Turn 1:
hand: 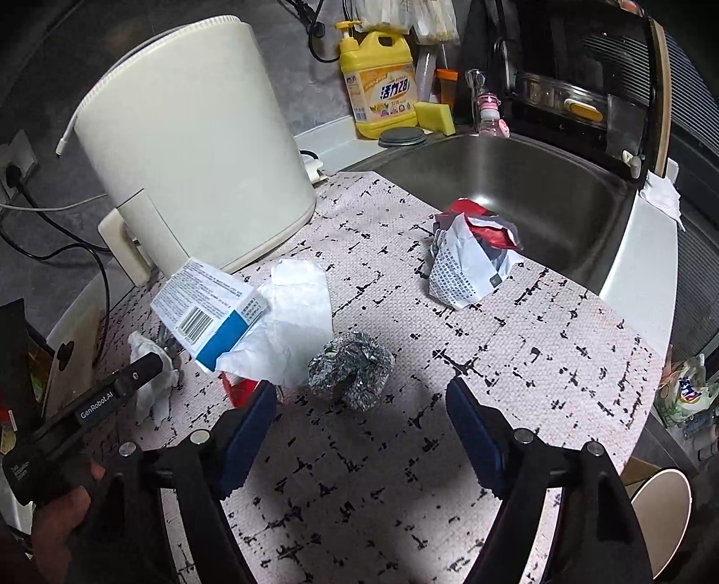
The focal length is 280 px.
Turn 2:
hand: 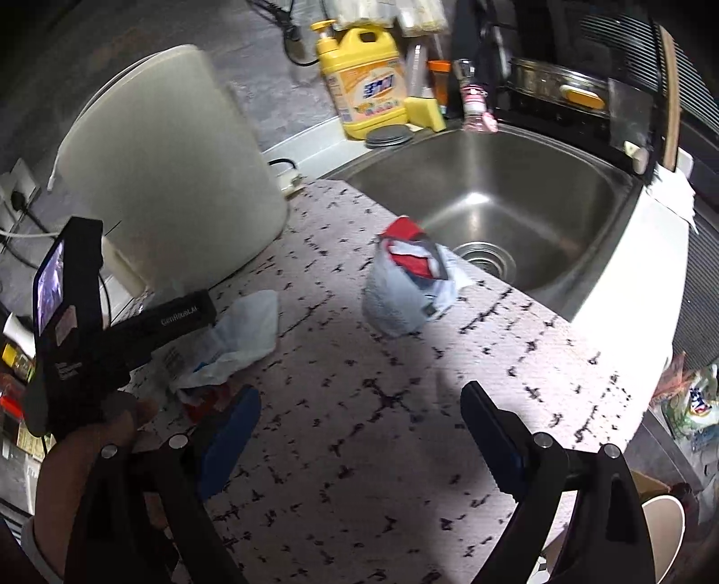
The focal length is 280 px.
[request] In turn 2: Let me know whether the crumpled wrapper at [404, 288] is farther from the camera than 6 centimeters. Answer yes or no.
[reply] yes
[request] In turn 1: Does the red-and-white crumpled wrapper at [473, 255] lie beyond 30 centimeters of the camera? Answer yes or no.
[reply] no
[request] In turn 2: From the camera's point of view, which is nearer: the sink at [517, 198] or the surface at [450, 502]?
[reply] Of the sink at [517, 198] and the surface at [450, 502], the one in front from the camera's view is the surface at [450, 502].
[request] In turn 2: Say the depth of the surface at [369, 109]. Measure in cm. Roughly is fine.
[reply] The range from the camera to the surface at [369, 109] is 39 centimeters.
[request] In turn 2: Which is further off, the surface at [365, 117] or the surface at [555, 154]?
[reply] Seen from the camera, of the surface at [365, 117] and the surface at [555, 154] the further one is the surface at [365, 117].
